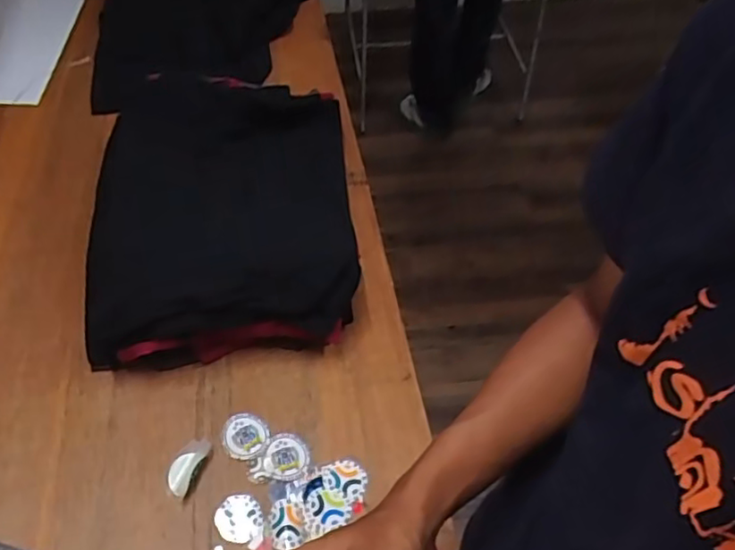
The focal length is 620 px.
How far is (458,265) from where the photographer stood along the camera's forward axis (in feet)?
6.556

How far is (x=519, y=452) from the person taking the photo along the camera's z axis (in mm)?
461

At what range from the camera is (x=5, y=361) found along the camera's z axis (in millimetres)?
810

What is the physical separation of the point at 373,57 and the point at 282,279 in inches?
73.33

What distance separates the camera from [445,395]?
5.621ft

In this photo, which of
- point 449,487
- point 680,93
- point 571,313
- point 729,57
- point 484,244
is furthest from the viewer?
point 484,244

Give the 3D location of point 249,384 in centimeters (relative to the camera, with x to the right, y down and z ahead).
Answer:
(-16.0, 14.9, 82.2)

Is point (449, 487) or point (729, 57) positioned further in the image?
point (449, 487)

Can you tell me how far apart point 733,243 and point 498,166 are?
215.4 cm

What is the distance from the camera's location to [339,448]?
2.551 ft

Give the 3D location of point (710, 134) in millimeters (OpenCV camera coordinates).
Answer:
(149, -61, 302)

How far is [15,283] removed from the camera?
0.874 meters

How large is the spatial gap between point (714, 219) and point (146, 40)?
1.371 metres

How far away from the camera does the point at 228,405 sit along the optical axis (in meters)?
0.801

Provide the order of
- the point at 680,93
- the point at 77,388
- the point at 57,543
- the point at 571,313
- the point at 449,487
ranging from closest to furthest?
1. the point at 680,93
2. the point at 449,487
3. the point at 571,313
4. the point at 57,543
5. the point at 77,388

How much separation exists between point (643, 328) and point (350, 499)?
484 millimetres

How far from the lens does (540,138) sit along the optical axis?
249.2cm

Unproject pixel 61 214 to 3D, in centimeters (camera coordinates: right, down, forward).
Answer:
(-49.3, -9.8, 96.8)

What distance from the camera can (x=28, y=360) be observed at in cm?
81.7

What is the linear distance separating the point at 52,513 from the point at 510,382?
1.829ft

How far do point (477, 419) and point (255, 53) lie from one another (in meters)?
1.364

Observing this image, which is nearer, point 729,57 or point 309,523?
point 729,57

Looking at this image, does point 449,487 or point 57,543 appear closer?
point 449,487
